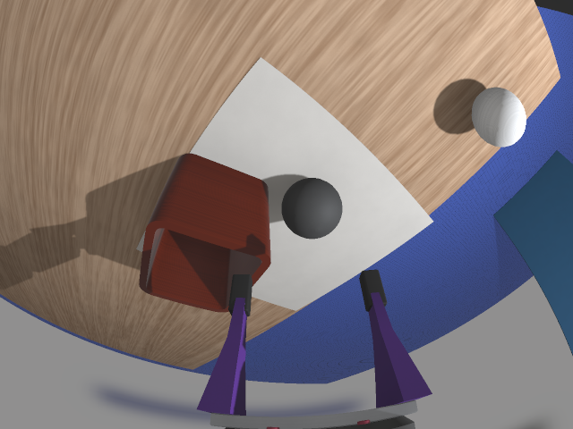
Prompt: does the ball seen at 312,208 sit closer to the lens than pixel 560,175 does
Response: yep

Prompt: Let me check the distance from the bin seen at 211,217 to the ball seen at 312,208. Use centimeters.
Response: about 8.1 centimeters

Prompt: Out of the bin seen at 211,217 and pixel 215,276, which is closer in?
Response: the bin seen at 211,217

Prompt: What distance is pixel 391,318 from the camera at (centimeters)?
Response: about 245.7 centimeters

